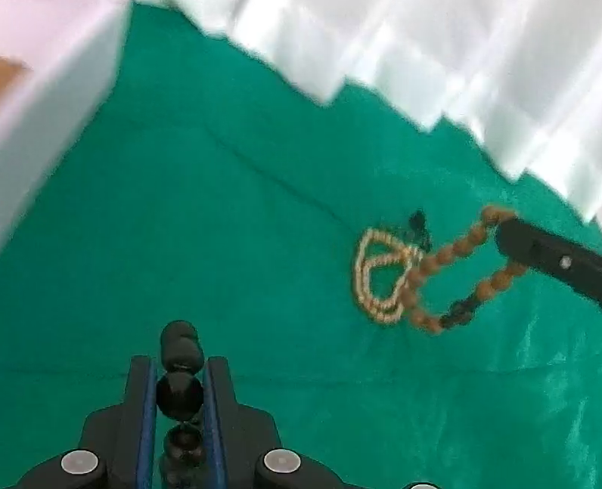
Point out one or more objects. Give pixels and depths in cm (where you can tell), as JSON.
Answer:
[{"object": "green cloth", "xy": [256, 242], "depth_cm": 37.1}, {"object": "black bead bracelet", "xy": [181, 403]}]

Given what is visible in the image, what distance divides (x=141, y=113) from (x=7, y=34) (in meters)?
0.155

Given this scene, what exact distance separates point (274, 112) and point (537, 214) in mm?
438

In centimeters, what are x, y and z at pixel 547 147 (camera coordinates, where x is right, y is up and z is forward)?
(41.3, 15.3, 67.6)

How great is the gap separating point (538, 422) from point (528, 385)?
0.042 m

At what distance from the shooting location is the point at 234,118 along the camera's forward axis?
1.475 ft

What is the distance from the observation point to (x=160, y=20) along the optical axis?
504 millimetres

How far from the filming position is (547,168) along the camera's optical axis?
2.352ft

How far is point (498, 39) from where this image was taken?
0.532m

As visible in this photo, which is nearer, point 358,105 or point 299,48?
point 299,48

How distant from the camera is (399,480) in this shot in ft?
1.019

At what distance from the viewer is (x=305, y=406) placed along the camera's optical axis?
0.310m

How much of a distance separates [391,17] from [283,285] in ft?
1.274

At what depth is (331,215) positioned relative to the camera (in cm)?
43.2

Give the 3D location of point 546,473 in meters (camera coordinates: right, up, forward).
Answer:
(0.263, -0.218, 0.383)

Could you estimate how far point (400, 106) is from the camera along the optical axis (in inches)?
24.20

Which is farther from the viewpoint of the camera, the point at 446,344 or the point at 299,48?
the point at 299,48

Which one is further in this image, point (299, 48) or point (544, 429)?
point (299, 48)
